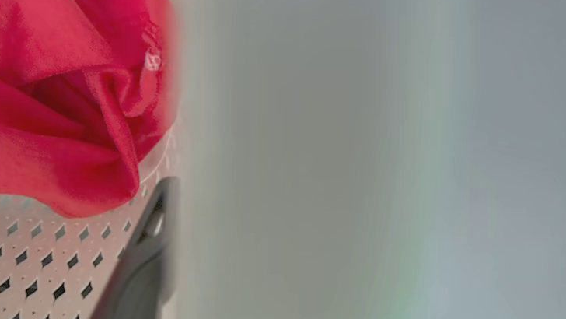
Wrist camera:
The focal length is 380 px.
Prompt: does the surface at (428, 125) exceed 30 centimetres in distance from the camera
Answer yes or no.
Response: yes

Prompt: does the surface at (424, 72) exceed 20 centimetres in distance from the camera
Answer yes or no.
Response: yes

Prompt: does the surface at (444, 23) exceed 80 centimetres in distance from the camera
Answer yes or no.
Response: no

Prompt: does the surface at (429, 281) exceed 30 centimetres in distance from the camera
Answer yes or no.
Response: yes

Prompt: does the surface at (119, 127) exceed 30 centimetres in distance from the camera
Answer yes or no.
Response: no

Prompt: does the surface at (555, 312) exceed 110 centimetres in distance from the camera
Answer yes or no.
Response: no

